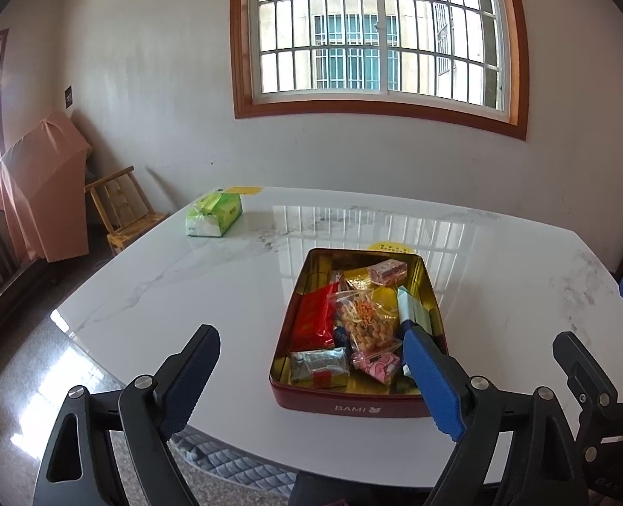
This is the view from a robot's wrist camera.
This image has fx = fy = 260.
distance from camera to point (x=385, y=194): 49.9 inches
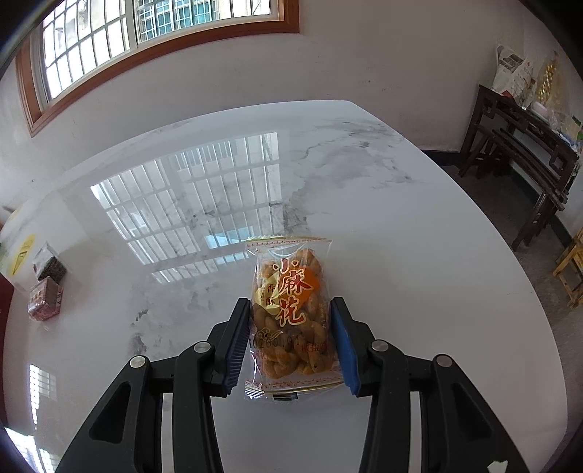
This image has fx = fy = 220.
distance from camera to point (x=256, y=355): 3.8 inches
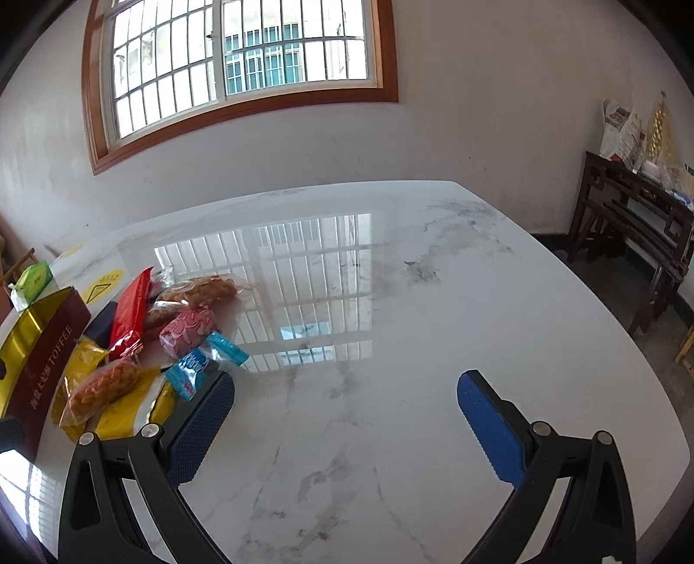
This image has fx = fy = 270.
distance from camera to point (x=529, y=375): 6.2 inches
